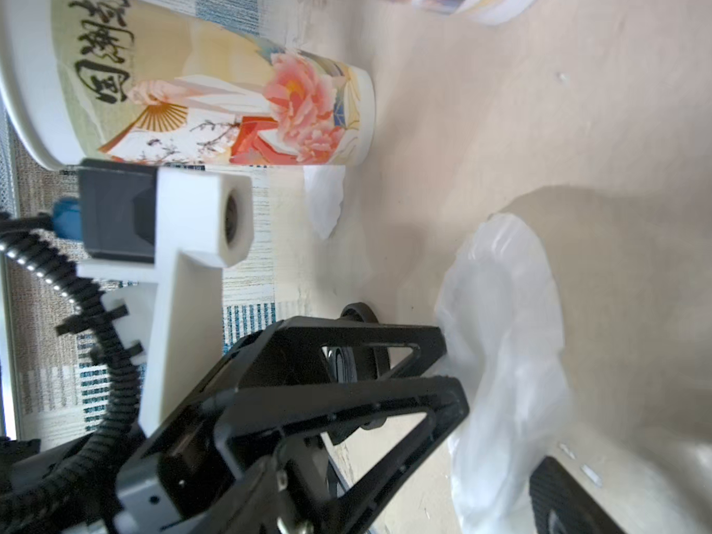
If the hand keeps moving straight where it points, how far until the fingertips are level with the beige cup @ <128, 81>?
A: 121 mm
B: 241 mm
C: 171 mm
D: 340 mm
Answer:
A
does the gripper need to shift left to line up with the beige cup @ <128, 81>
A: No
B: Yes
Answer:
B
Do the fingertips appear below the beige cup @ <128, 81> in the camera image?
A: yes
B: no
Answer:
A
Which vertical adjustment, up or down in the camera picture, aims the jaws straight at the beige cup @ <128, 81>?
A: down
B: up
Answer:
B
